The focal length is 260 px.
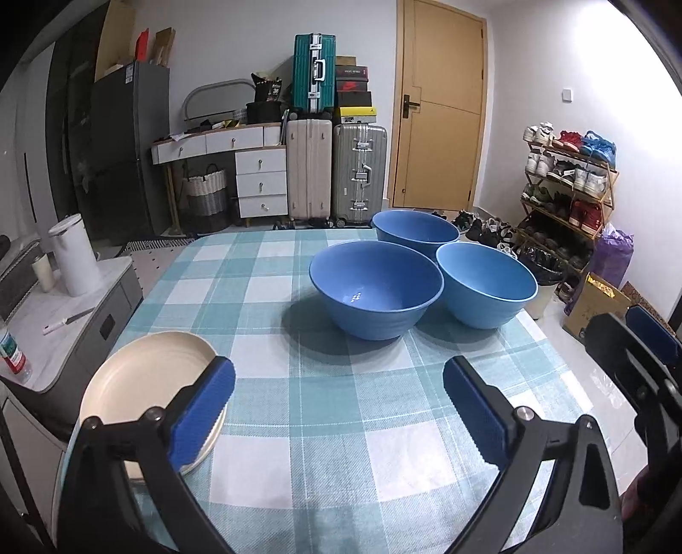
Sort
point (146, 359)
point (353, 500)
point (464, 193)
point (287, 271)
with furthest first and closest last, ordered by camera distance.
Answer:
point (464, 193)
point (287, 271)
point (146, 359)
point (353, 500)

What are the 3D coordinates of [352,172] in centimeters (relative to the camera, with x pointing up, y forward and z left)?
(72.7, 161.8, -9.2)

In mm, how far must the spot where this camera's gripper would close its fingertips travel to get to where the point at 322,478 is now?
150

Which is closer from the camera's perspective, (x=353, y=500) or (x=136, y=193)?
(x=353, y=500)

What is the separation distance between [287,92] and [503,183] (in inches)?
77.03

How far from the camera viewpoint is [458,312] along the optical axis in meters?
0.33

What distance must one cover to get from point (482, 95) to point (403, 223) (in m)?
2.39

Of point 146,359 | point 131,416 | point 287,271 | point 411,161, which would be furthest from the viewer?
point 411,161

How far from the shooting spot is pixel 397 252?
38.0 centimetres

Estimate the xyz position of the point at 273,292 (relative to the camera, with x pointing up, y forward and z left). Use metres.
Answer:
(-0.016, 0.419, 0.106)

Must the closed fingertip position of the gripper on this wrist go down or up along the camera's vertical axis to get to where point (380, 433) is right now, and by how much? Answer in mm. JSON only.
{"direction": "down", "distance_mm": 114}

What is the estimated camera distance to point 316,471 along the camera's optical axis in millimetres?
191

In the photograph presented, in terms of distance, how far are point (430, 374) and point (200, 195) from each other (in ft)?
5.94

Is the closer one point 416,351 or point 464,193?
point 416,351

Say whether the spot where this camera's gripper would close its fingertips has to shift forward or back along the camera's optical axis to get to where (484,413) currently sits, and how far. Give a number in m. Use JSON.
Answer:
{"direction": "back", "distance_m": 0.060}

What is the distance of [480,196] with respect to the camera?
7.566 feet

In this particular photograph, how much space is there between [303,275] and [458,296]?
0.872ft

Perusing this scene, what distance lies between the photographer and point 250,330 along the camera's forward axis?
1.124ft

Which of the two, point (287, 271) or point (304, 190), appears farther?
point (304, 190)

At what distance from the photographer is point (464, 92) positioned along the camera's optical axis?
171.7 centimetres

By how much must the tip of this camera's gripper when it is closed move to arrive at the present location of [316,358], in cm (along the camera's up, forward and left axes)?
(-5.6, 17.8, 2.6)

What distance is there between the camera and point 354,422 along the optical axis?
0.778ft

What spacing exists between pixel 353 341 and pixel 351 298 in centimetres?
7.0

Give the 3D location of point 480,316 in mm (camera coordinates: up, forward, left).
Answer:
(-44, 308, -187)

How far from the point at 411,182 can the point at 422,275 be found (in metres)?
2.14

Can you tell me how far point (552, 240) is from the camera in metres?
1.23

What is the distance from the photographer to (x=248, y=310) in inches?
14.88
